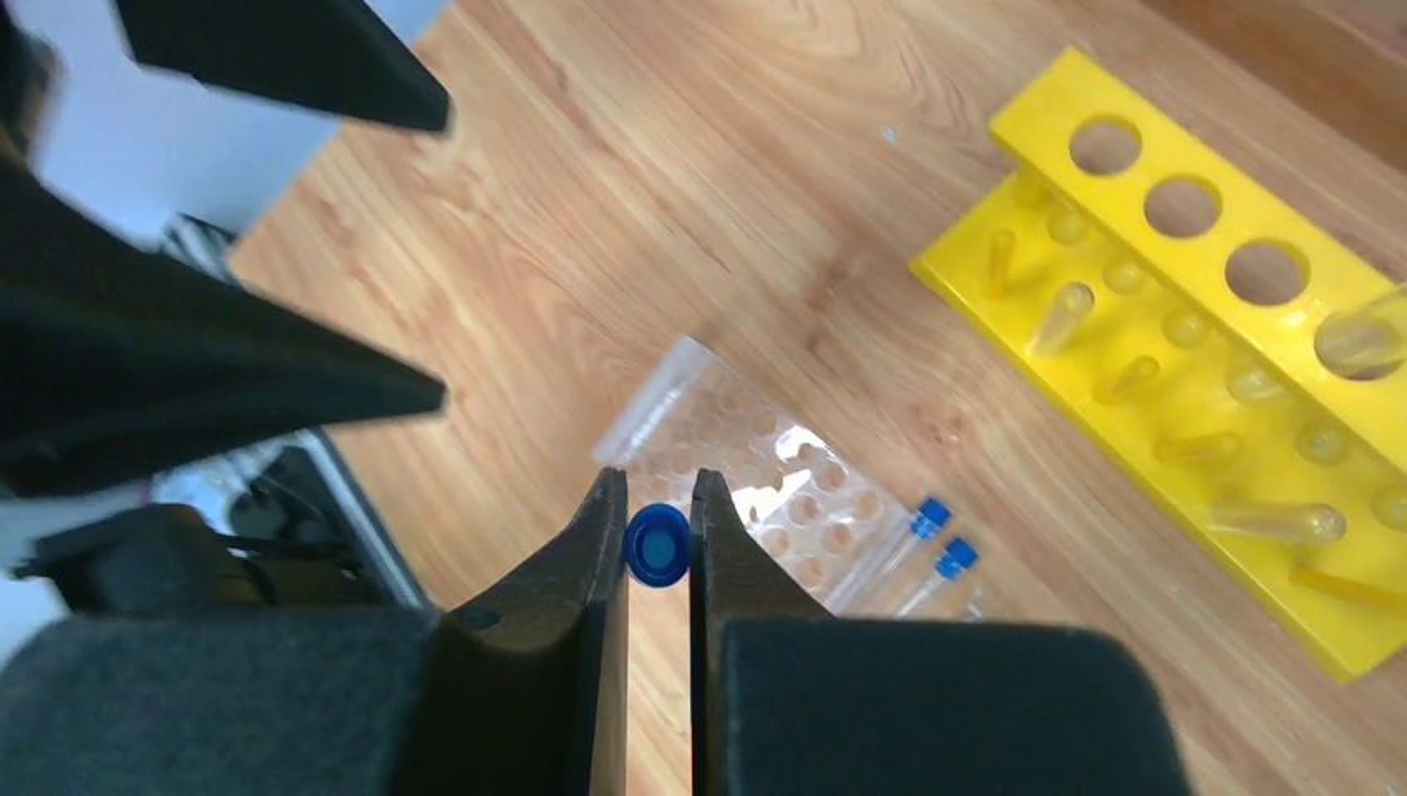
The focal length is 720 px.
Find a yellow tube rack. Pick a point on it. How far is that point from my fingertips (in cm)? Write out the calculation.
Where the fingertips would meet: at (668, 487), depth ≈ 14.9 cm
Yellow tube rack: at (1258, 440), depth ≈ 27.8 cm
Forward = object depth − fingertip depth = 27.8 − 14.9 = 12.9 cm
Right of the fingertips ≈ 22.7 cm
Down from the fingertips ≈ -0.1 cm
Distance = √(forward² + right² + down²) = √(12.9² + 22.7² + (-0.1)²) = 26.1 cm
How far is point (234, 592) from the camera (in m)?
0.316
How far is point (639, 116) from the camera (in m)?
0.405
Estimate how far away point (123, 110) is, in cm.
44.6
